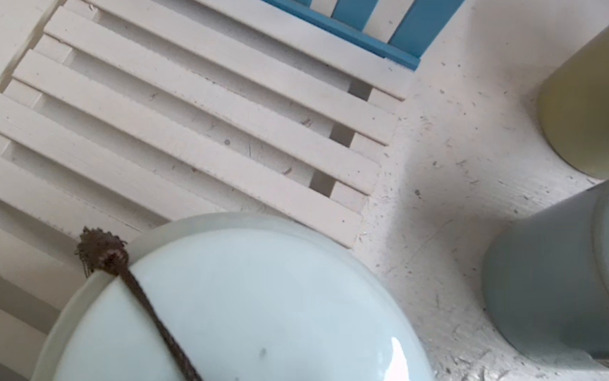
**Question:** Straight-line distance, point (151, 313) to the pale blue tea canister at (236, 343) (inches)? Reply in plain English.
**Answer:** Straight-line distance, point (151, 313) to the pale blue tea canister at (236, 343): 0.8 inches.

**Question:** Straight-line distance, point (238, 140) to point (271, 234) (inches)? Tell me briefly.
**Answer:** Straight-line distance, point (238, 140) to point (271, 234): 6.4 inches.

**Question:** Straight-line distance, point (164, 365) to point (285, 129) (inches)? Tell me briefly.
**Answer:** Straight-line distance, point (164, 365) to point (285, 129): 7.2 inches.

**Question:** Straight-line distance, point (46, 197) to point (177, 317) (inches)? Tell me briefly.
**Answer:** Straight-line distance, point (46, 197) to point (177, 317): 6.4 inches.

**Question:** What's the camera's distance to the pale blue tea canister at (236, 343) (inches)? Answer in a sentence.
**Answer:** In this image, the depth of the pale blue tea canister at (236, 343) is roughly 4.4 inches.

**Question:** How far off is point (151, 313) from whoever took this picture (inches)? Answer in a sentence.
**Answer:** The depth of point (151, 313) is 4.3 inches.

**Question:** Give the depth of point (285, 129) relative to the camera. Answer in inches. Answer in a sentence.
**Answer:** Looking through the camera, point (285, 129) is about 10.7 inches away.

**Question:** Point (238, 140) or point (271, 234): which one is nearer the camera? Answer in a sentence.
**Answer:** Between point (238, 140) and point (271, 234), the lens is nearest to point (271, 234).

